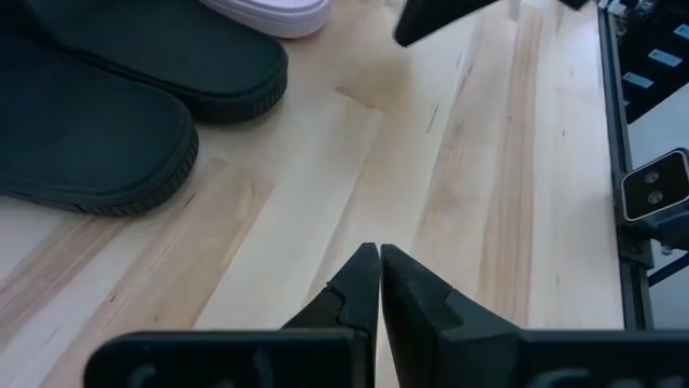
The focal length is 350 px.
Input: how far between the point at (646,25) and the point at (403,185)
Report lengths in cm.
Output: The distance separating the point at (646,25) and the point at (403,185) is roughly 55.2 centimeters.
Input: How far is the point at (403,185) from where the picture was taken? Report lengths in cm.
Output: The point at (403,185) lies at roughly 23.1 centimeters from the camera.
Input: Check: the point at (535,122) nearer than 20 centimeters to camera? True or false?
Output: false
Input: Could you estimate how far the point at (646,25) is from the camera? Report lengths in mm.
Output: Along the camera's viewing axis, the point at (646,25) is 511 millimeters out.
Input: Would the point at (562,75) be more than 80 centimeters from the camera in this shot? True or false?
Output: false
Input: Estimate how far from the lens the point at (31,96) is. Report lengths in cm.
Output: The z-distance from the camera to the point at (31,96) is 17.5 centimeters.
